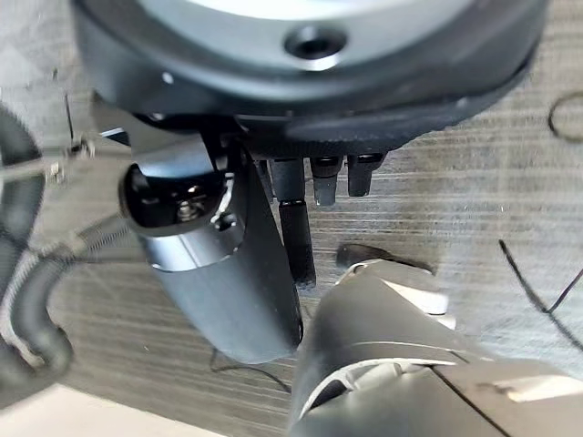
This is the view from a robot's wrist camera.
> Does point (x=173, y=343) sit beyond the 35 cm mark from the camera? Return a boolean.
True
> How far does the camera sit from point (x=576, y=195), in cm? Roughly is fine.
51
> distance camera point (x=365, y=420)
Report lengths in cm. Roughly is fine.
10
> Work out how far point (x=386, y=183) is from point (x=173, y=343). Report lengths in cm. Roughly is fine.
72
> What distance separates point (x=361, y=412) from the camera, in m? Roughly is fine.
0.10
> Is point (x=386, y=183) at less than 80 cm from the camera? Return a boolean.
True
